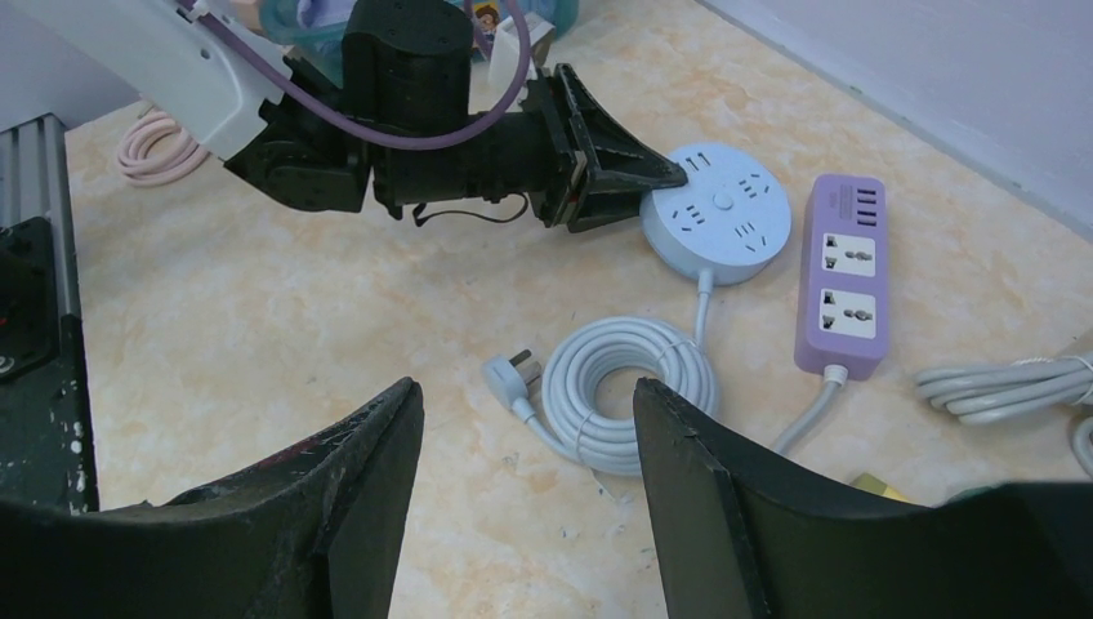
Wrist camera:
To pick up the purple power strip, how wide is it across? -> about 5.4 centimetres
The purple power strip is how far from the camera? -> about 38.5 centimetres
